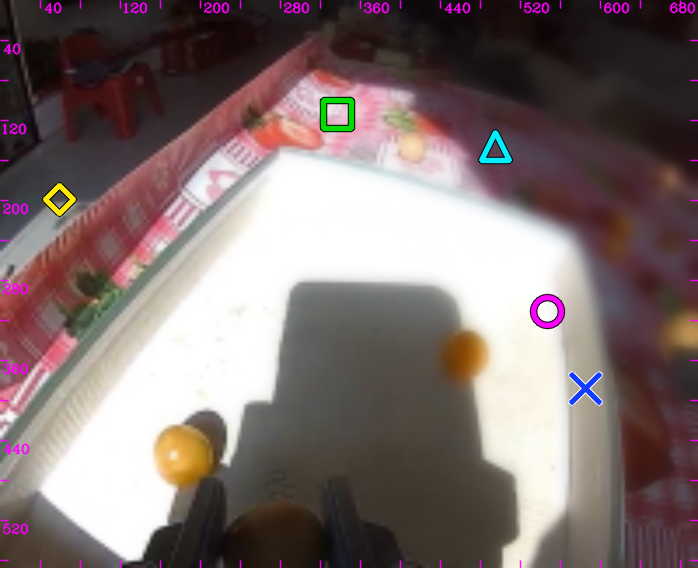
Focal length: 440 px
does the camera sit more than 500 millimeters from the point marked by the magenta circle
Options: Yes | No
No
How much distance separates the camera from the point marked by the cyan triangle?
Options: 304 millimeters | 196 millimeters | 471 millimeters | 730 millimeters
471 millimeters
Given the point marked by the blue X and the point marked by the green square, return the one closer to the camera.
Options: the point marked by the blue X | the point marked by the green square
the point marked by the blue X
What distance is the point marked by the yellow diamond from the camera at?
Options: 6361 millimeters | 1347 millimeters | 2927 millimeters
1347 millimeters
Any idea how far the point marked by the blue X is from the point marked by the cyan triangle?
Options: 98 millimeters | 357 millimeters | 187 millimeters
357 millimeters
